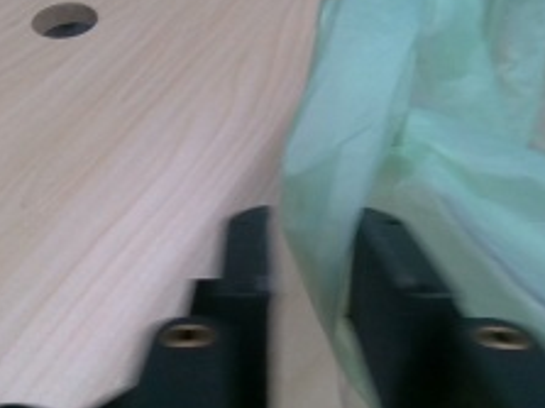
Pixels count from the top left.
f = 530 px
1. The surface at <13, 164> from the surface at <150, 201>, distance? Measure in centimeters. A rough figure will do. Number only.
9
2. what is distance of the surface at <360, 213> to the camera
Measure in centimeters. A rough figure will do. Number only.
10
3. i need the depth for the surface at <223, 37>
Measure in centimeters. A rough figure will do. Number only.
40
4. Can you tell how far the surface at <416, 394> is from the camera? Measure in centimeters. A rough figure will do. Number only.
8
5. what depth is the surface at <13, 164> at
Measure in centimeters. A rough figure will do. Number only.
31
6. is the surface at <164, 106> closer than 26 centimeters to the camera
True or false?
false
